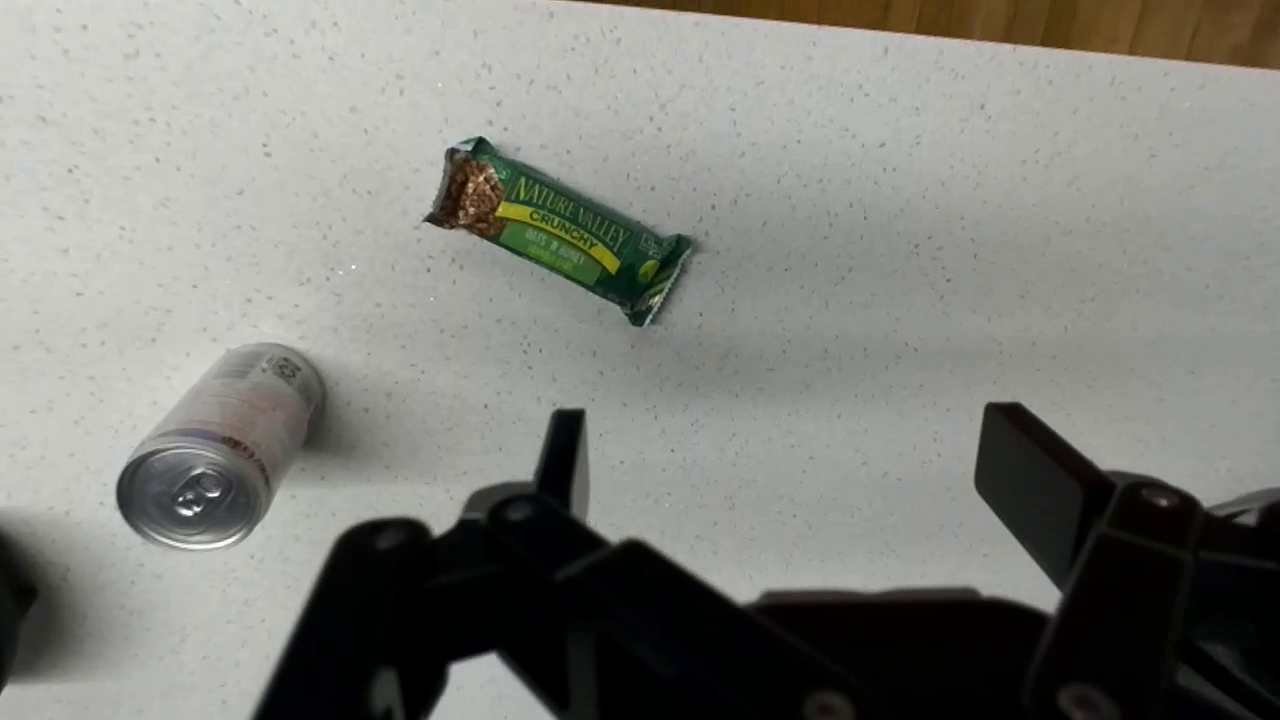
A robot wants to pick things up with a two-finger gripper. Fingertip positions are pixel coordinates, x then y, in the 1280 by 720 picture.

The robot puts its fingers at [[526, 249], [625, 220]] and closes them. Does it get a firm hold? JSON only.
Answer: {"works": false, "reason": "too_narrow"}

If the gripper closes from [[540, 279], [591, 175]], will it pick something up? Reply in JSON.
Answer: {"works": true}

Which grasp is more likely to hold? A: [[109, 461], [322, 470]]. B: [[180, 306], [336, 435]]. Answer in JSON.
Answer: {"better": "A", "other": "misses"}

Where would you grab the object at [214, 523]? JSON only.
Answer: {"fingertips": [[130, 414], [299, 499]]}

